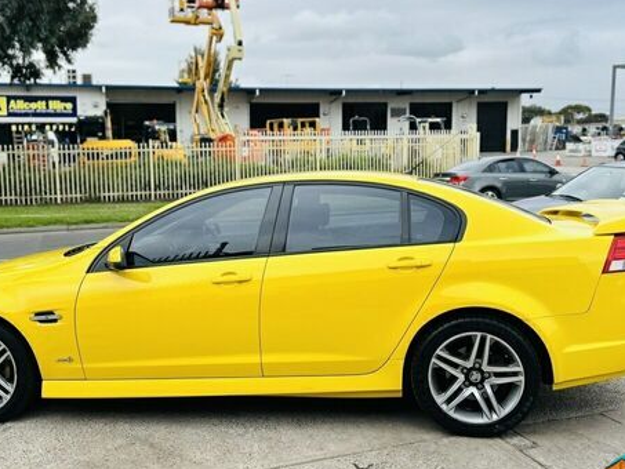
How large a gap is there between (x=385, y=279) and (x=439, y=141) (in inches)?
797

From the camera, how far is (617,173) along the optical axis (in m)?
9.45

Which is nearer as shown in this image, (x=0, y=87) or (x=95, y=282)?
(x=95, y=282)

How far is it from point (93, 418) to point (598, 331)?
10.1 ft

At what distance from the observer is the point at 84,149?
19519 millimetres

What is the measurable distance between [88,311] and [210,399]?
1.05 m

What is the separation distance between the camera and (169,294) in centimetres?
395

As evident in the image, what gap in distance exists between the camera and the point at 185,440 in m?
3.89

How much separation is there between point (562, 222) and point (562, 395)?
1.19 m

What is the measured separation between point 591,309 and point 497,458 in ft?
3.29

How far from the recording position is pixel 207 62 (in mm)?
29452

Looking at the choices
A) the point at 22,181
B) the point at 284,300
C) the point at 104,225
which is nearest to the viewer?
the point at 284,300

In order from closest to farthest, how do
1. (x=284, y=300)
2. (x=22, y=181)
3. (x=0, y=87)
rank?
(x=284, y=300) → (x=22, y=181) → (x=0, y=87)

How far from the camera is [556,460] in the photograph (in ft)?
12.0

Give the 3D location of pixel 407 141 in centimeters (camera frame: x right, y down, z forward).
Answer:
(324, -318, 2295)

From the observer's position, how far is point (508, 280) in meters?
3.88

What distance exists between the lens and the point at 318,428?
159 inches

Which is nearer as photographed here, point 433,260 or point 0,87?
point 433,260

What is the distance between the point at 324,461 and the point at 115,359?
54.5 inches

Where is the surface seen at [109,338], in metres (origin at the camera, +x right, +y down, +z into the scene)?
(-1.21, 0.62, 3.99)

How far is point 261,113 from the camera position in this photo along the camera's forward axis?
47.3m

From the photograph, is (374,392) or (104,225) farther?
(104,225)

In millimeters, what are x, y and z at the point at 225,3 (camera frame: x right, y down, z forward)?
(-3492, -9281, 26586)
